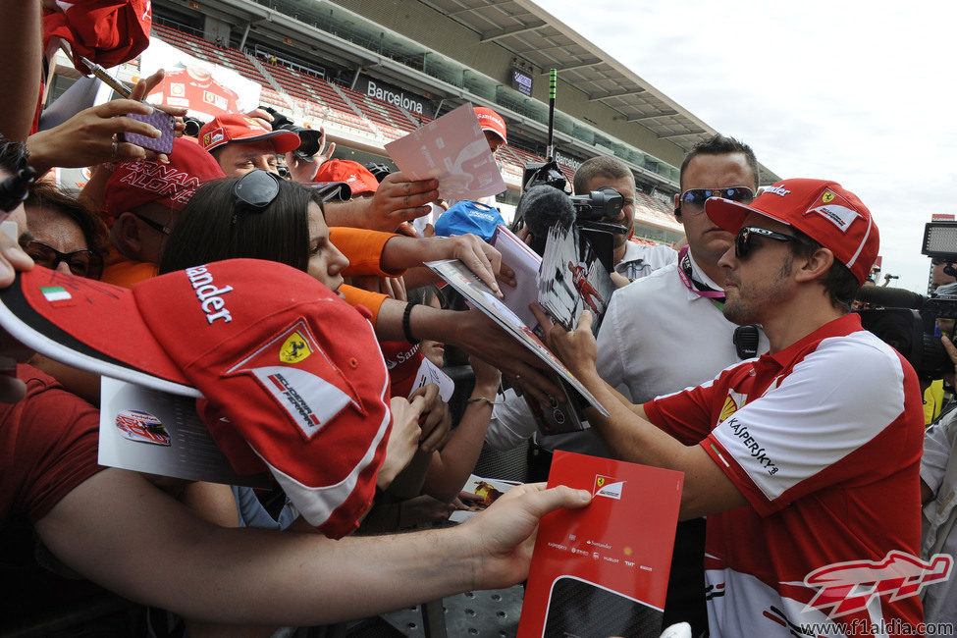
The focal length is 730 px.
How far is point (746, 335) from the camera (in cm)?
147.7
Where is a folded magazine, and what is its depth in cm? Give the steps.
Position in the image: (529, 342)
Edges: (449, 259), (586, 426)
Apparent size = √((586 - 449)² + (426 - 259)²) = 216 px
Actual size ≈ 26.3 cm
Depth = focal length × actual size / apparent size = 730 × 26.3 / 216 = 88.9 cm
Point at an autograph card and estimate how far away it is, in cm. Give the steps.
Position in the image: (603, 552)
Edges: (569, 634), (638, 465)
Apparent size = √((638 - 569)² + (634 - 465)²) = 183 px
Actual size ≈ 18.3 cm
Depth = focal length × actual size / apparent size = 730 × 18.3 / 183 = 73.0 cm
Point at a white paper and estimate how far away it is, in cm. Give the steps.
Position in the image: (162, 442)
Edges: (101, 406), (268, 485)
Apparent size = √((268 - 101)² + (485 - 406)²) = 185 px
Actual size ≈ 16.1 cm
Depth = focal length × actual size / apparent size = 730 × 16.1 / 185 = 63.5 cm
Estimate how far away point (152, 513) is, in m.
0.662
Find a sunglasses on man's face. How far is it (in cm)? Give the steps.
Position in the image: (72, 259)
Edges: (21, 246), (102, 268)
Apparent size = √((102 - 21)² + (268 - 246)²) = 84 px
Actual size ≈ 12.1 cm
Depth = focal length × actual size / apparent size = 730 × 12.1 / 84 = 105.2 cm
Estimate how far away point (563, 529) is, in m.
0.759
